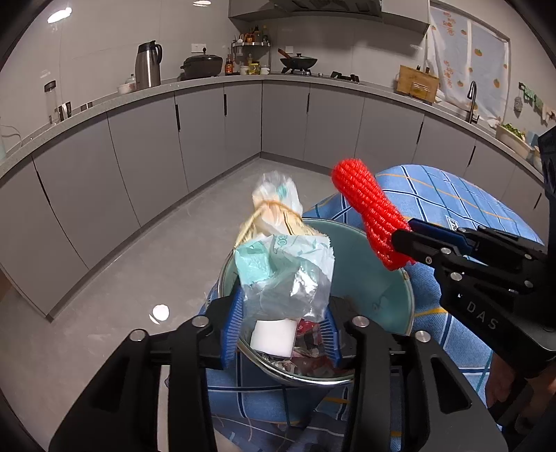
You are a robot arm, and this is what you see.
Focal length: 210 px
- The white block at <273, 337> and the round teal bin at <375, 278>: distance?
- ~6.4 inches
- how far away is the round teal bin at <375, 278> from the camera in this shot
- ~10.6 inches
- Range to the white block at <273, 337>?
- ~10.4 inches
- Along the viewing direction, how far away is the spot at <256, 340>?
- ~10.4 inches
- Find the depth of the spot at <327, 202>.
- ~18.9 inches
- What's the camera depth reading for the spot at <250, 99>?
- ~55.2 inches
